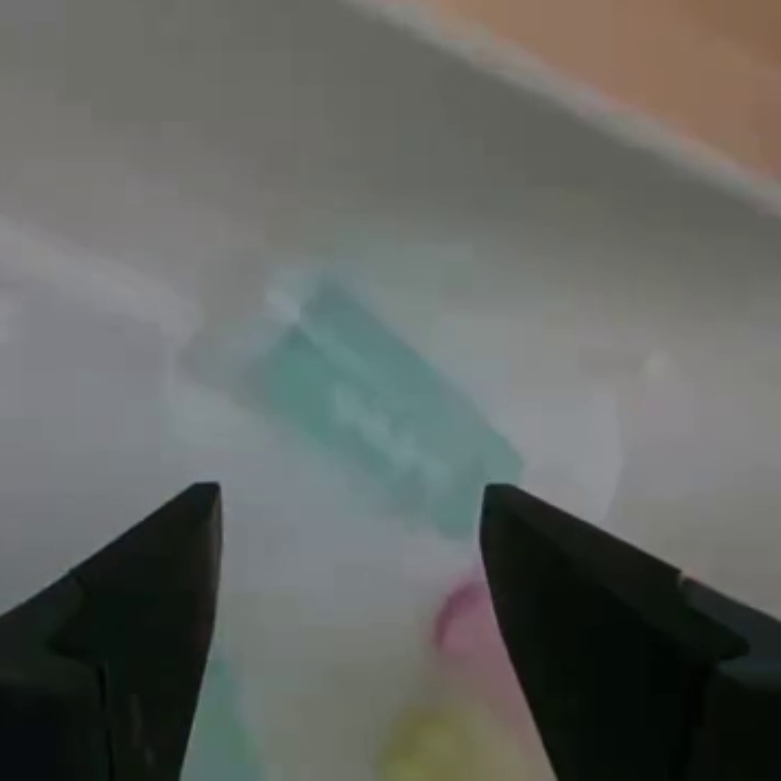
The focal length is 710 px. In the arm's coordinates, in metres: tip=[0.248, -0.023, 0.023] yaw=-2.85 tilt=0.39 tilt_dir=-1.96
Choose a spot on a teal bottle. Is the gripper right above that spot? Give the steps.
Teal bottle: at (365, 402)
Where the gripper would land: (303, 465)
Gap right in the picture ≈ 0.014 m
Gap up in the picture ≈ 0.012 m
Picture right, in the arm's axes = (cos(yaw), sin(yaw)) = (cos(-2.85), sin(-2.85)) = (-0.958, -0.287)
Picture up, in the arm's axes = (-sin(yaw), cos(yaw)) = (0.287, -0.958)
Move = gap right × picture right + gap up × picture up = 0.014 × (-0.958, -0.287) + 0.012 × (0.287, -0.958) = (-0.010, -0.016) m
Goal = tip + move = (0.248, -0.023) + (-0.010, -0.016) = (0.238, -0.039) m
Distance to move = √((-0.010)² + (-0.016)²) = 0.019 m
Lined up (within 0.02 m)? 0.019 < 0.02, so yes
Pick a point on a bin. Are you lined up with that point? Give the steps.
Bin: at (42, 131)
Where the gripper would land: (303, 465)
Gap right in the picture ≈ -0.050 m
Gap up in the picture ≈ 0.064 m
Picture right, in the arm's axes = (cos(yaw), sin(yaw)) = (cos(-2.85), sin(-2.85)) = (-0.958, -0.287)
Picture up, in the arm's axes = (-sin(yaw), cos(yaw)) = (0.287, -0.958)
Move = gap right × picture right + gap up × picture up = -0.050 × (-0.958, -0.287) + 0.064 × (0.287, -0.958) = (0.066, -0.047) m
Goal = tip + move = (0.248, -0.023) + (0.066, -0.047) = (0.314, -0.070) m
Distance to move = √(0.066² + (-0.047)²) = 0.081 m
Lined up (within 0.02 m)? 0.081 ≥ 0.02, so no
